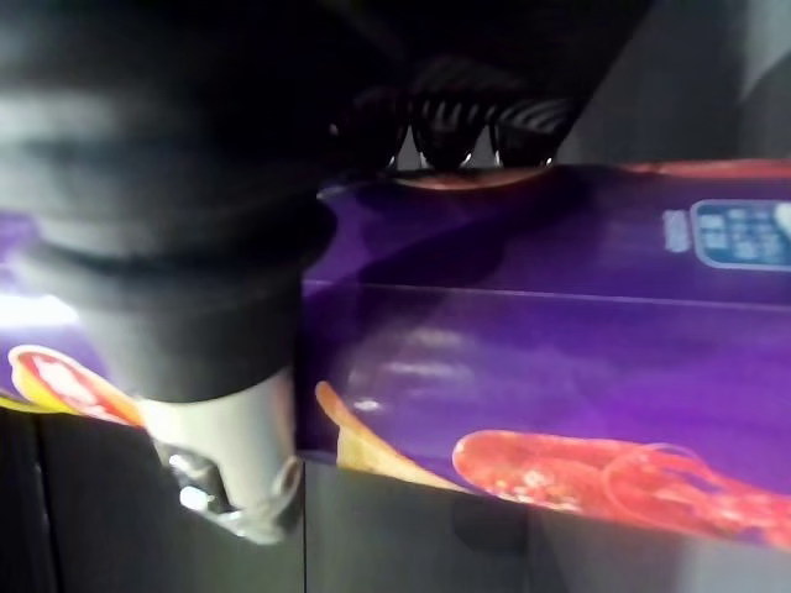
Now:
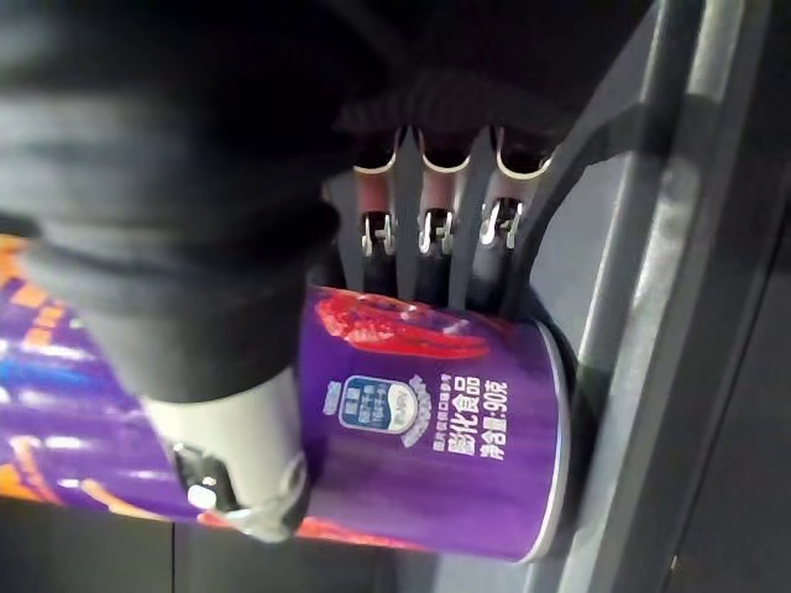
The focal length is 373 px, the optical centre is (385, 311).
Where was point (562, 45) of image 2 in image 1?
on the gripper
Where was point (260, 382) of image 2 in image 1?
on the gripper
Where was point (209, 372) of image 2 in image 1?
on the gripper
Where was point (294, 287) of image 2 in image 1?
on the gripper
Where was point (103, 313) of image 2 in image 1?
on the gripper
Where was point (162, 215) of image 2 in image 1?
on the gripper
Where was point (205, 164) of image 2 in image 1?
on the gripper
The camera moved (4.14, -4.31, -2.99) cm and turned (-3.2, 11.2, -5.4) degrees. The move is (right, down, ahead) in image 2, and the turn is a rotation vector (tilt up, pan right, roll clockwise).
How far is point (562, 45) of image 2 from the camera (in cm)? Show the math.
Match in image 1: it moves with the camera, so can't triangulate
Estimated depth ≈ 6.2 cm
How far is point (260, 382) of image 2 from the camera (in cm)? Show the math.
Match in image 1: it moves with the camera, so can't triangulate
Estimated depth ≈ 6.8 cm
